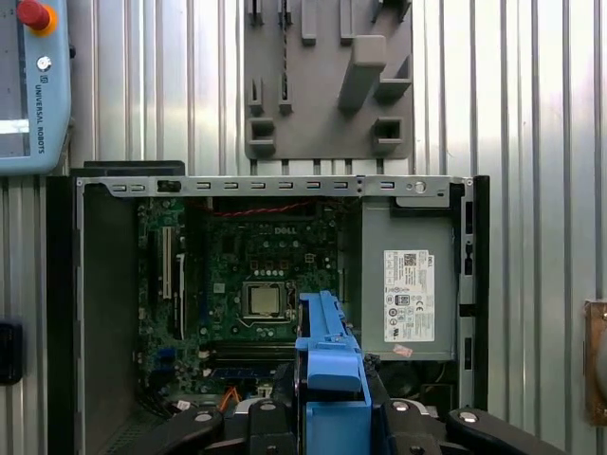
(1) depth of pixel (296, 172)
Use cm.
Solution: 47.1 cm or so.
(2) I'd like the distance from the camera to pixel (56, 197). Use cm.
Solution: The camera is 30.0 cm from pixel (56, 197).
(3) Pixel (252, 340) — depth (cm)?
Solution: About 45.4 cm.
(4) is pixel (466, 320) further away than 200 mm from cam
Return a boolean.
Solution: True
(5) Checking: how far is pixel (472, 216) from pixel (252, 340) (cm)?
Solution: Around 28.8 cm.
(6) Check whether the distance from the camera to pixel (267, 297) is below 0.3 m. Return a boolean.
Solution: False
